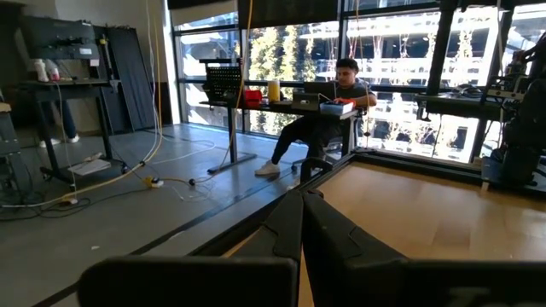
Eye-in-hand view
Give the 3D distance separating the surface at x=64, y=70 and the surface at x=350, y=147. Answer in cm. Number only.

262

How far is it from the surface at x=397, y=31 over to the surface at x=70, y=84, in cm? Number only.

322

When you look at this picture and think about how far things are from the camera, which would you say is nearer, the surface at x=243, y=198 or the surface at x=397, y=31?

surface at x=243, y=198

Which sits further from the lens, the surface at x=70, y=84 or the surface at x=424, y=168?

surface at x=70, y=84

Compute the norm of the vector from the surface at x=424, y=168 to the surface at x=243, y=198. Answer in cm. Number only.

179

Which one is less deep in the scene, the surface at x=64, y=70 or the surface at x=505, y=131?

surface at x=505, y=131

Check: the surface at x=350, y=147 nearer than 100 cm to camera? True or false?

False.

